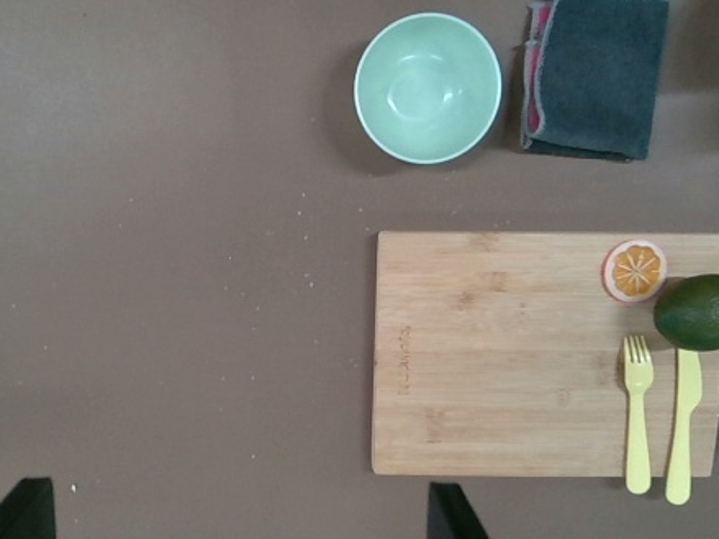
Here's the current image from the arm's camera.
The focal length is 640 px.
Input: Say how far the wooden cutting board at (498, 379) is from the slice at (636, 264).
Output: approx. 16.1 cm
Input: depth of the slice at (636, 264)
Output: approx. 56.8 cm
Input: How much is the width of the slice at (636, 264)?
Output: approx. 5.6 cm
